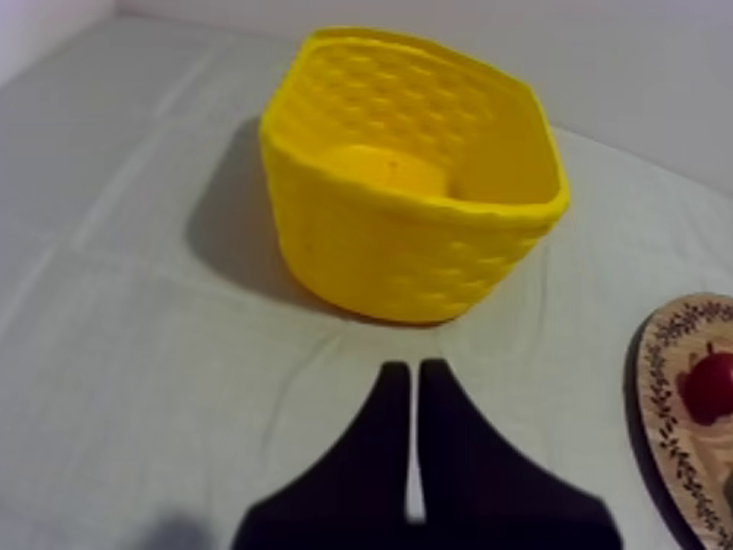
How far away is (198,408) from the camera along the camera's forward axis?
0.304m

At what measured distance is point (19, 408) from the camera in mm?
272

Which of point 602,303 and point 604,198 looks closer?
point 602,303

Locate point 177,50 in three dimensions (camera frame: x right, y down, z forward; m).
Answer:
(-0.233, -0.272, 0.624)

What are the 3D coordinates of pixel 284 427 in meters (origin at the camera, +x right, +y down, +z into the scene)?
(-0.047, 0.085, 0.308)

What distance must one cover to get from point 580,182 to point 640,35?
0.219 meters

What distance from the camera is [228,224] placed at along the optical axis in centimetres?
42.3

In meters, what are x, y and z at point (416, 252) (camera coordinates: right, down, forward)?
(0.028, -0.013, 0.320)

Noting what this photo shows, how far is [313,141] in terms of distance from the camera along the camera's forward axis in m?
0.476

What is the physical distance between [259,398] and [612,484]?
0.226 metres

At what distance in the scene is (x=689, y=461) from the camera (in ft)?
1.092

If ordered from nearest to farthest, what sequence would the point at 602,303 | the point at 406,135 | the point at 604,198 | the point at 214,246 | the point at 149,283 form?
1. the point at 149,283
2. the point at 214,246
3. the point at 602,303
4. the point at 406,135
5. the point at 604,198

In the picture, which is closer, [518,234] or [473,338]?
[518,234]

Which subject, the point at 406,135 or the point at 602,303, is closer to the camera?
the point at 602,303

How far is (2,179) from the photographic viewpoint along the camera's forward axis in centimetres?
40.3

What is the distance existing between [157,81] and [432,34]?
0.333 meters

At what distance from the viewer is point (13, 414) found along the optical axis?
26.8 centimetres

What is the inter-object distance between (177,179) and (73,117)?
0.154 metres

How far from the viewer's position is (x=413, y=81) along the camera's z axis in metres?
0.484

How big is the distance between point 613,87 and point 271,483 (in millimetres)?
633

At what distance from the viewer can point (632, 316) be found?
1.482ft

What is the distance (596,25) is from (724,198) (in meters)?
0.333

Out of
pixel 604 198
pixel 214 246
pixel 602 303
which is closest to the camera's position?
pixel 214 246
